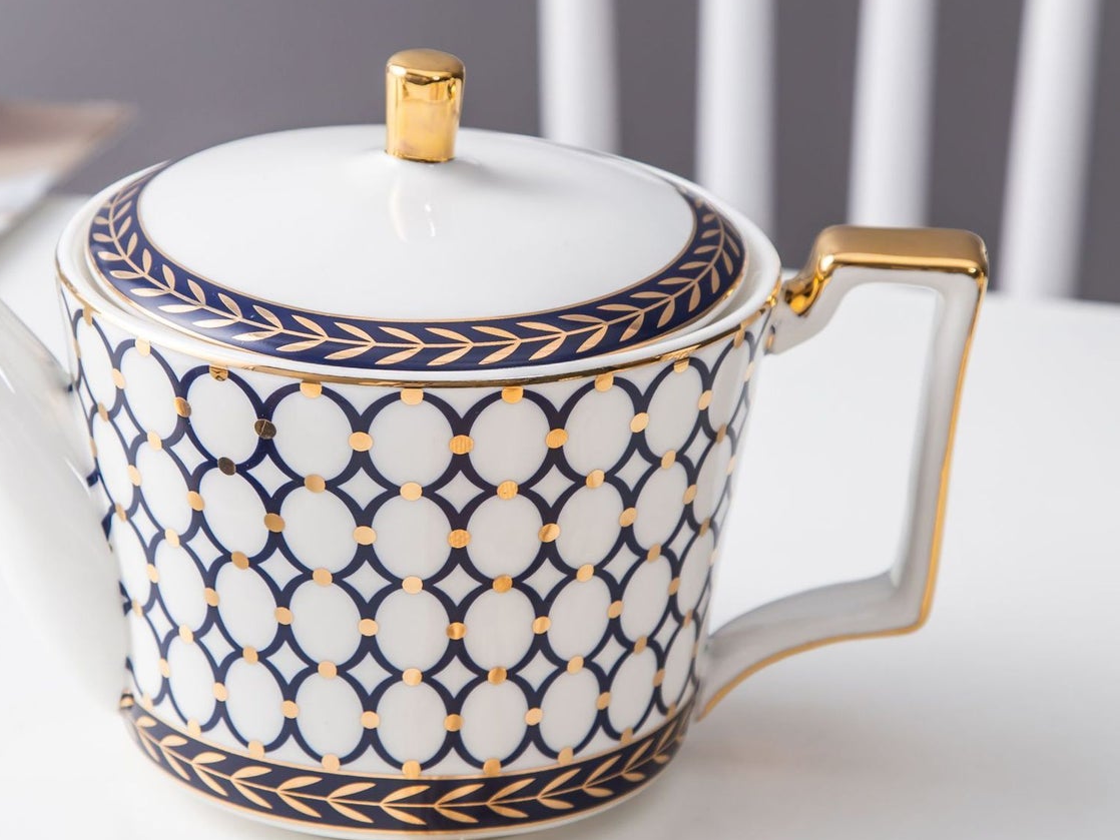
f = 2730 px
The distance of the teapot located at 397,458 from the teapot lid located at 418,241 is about 4.5 cm.
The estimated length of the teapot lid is 12.9 cm.
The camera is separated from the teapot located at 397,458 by 52.3 cm.
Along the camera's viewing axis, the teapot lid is 53.6 cm out.
